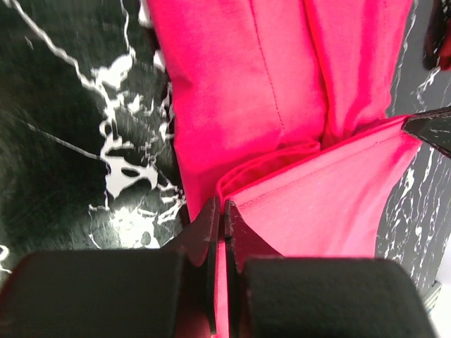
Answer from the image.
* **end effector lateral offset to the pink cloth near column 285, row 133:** Right 4.1 centimeters
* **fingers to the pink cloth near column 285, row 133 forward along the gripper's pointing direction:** 5.6 centimeters
